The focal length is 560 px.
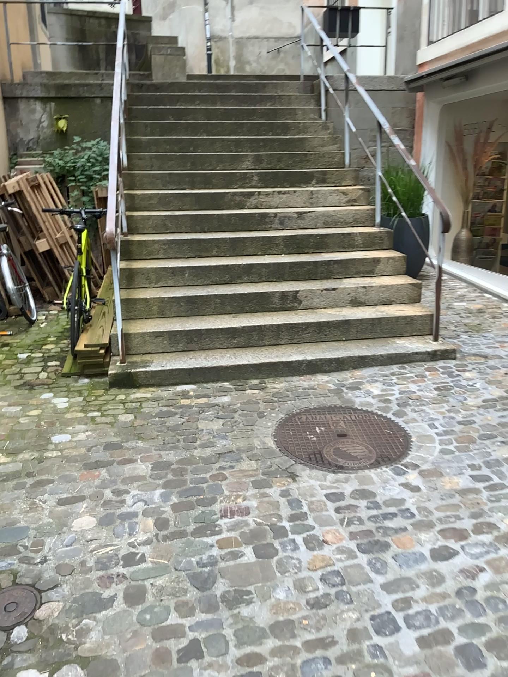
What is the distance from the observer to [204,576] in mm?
2035

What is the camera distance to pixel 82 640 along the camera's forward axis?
5.90 ft

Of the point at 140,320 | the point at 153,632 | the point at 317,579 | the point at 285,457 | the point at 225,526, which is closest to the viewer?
the point at 153,632

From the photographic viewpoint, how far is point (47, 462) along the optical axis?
2.76 metres

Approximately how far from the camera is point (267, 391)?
3.56 meters

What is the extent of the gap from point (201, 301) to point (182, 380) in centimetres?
83

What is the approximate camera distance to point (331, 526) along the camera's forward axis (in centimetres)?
229

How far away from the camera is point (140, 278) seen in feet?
14.5

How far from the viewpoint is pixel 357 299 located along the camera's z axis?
175 inches

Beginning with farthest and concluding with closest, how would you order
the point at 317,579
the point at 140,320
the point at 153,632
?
the point at 140,320, the point at 317,579, the point at 153,632

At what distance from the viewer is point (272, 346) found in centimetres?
394

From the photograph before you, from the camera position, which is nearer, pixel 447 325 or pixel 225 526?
pixel 225 526

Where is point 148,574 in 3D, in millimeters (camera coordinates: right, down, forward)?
(-381, 884, 2049)

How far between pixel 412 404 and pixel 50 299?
3079 millimetres

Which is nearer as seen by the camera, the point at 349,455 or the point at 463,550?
the point at 463,550

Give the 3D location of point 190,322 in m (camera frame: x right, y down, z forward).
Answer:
(-0.46, -0.06, 4.11)

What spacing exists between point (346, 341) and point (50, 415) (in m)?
2.04

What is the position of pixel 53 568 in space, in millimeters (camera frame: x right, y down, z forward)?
(-738, 877, 2078)

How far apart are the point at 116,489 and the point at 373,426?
1.41 metres

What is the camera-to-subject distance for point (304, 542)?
220 cm

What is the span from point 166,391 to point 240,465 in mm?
960

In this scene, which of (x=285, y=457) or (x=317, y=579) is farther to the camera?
(x=285, y=457)

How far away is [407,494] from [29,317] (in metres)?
3.45
